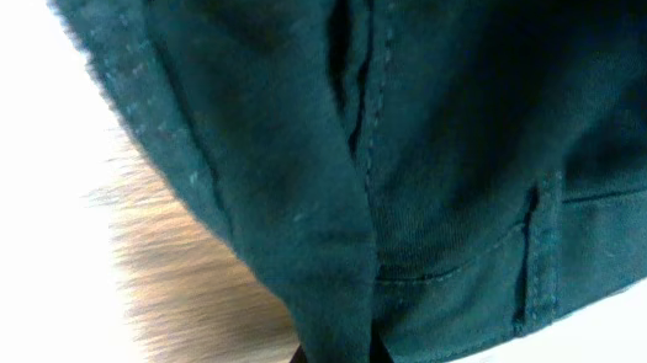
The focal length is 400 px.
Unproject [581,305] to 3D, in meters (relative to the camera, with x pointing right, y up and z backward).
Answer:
(0.090, -0.043, -0.132)

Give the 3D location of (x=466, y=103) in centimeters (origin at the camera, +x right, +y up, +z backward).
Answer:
(4.0, 2.2, -11.1)

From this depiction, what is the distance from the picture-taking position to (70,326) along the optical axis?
79mm

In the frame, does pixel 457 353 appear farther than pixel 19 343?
Yes

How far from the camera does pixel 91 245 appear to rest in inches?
2.96

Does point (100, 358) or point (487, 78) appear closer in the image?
point (100, 358)

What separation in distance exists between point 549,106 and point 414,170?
0.04 m

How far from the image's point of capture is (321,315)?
85 millimetres

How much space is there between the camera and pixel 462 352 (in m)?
0.12

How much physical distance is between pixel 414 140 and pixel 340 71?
2.8cm

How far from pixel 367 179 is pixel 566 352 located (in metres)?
0.10

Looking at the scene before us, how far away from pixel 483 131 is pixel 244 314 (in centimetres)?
8.0

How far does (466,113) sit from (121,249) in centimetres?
9.1

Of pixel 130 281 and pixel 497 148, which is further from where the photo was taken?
pixel 497 148

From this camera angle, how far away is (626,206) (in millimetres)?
129

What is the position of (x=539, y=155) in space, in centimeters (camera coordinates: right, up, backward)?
(6.4, 0.8, -11.4)

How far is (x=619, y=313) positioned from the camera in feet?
0.46

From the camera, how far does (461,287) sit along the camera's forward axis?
0.371 feet

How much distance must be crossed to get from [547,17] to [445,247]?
72mm

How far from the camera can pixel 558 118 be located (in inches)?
4.49

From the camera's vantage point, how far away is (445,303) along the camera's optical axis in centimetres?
11.2
